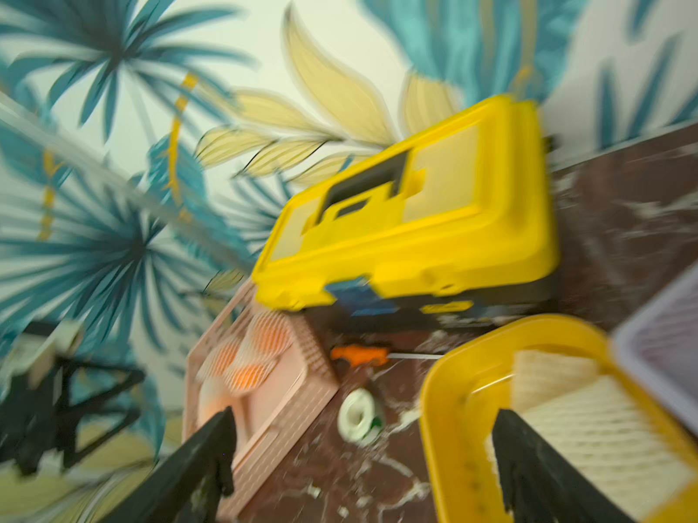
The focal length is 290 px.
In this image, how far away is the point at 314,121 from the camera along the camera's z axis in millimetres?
468

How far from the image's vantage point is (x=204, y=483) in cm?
8.2

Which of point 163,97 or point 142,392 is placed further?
point 142,392

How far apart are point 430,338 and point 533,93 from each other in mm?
318

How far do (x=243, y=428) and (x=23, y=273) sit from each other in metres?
0.497

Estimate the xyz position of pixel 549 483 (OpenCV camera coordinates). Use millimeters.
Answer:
(46, 48, 66)

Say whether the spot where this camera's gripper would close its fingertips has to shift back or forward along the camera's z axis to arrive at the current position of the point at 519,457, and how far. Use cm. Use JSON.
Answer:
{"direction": "back", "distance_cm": 1.8}

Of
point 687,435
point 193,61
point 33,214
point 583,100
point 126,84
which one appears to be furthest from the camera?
point 33,214

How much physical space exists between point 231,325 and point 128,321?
22.8 cm

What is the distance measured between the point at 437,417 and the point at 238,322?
52.1cm

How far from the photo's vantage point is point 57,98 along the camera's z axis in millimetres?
570

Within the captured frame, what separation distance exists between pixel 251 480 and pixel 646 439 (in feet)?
1.465

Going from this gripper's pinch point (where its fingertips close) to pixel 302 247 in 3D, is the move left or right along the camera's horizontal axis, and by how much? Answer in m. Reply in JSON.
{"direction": "left", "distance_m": 0.059}

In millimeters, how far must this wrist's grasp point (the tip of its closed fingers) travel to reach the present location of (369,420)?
287

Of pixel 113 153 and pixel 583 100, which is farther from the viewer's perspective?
pixel 113 153

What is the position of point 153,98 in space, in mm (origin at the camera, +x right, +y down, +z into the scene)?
(-332, -260, 516)

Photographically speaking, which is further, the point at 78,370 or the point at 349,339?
the point at 349,339

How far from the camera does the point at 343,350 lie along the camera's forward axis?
17.14 inches

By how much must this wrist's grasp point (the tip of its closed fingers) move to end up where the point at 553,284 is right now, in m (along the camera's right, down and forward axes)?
(0.146, -0.033, 0.115)

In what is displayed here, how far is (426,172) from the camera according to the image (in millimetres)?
272

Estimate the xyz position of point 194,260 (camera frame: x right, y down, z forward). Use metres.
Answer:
(-0.412, -0.002, 0.812)

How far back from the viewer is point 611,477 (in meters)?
0.166

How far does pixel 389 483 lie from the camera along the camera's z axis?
32.7 centimetres

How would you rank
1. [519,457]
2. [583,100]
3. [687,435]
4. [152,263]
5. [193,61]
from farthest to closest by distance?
[152,263] > [193,61] > [583,100] > [687,435] > [519,457]

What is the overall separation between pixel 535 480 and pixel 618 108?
0.453 meters

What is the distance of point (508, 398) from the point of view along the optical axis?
288 mm

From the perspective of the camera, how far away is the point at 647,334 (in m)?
0.197
